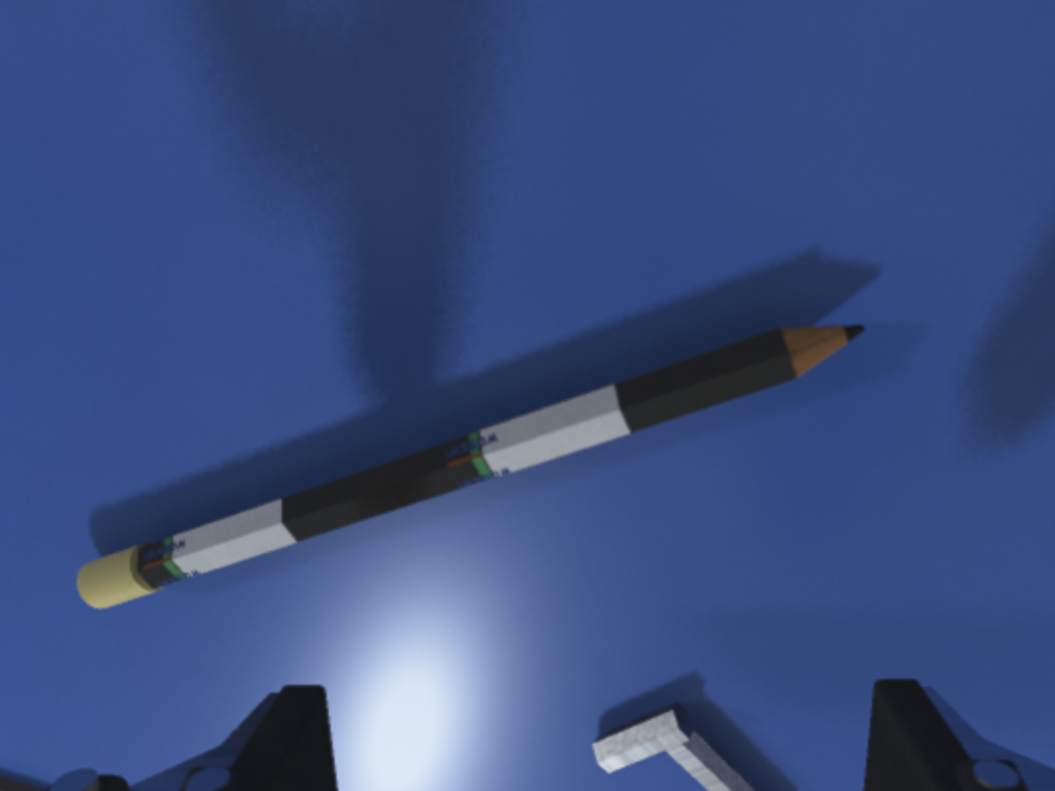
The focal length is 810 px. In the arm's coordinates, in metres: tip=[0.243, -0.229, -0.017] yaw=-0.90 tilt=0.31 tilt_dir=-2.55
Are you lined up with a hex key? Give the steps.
Hex key: pixel (697, 758)
Going straight down, the gripper lands at: (602, 606)
Offset right in the image ≈ 0.017 m
Offset up in the image ≈ -0.034 m
Image right, in the arm's axes = (cos(yaw), sin(yaw)) = (cos(-0.90), sin(-0.90)) = (0.622, -0.783)
Image up, in the arm's axes = (-sin(yaw), cos(yaw)) = (0.783, 0.622)
Move = offset right × image right + offset up × image up = 0.017 × (0.622, -0.783) + (-0.034) × (0.783, 0.622) = (-0.016, -0.034) m
Target = tip + move = (0.243, -0.229) + (-0.016, -0.034) = (0.227, -0.263) m
Length of the move = √((-0.016)² + (-0.034)²) = 0.038 m
Lined up (within 0.02 m)? 0.038 ≥ 0.02, so no
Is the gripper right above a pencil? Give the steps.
Pencil: pixel (467, 461)
Going straight down, the gripper lands at: (602, 606)
Offset right in the image ≈ -0.019 m
Offset up in the image ≈ 0.036 m
Image right, in the arm's axes = (cos(yaw), sin(yaw)) = (cos(-0.90), sin(-0.90)) = (0.622, -0.783)
Image up, in the arm's axes = (-sin(yaw), cos(yaw)) = (0.783, 0.622)
Move = offset right × image right + offset up × image up = -0.019 × (0.622, -0.783) + 0.036 × (0.783, 0.622) = (0.016, 0.037) m
Target = tip + move = (0.243, -0.229) + (0.016, 0.037) = (0.259, -0.192) m
Length of the move = √(0.016² + 0.037²) = 0.040 m
Lined up (within 0.02 m)? 0.040 ≥ 0.02, so no
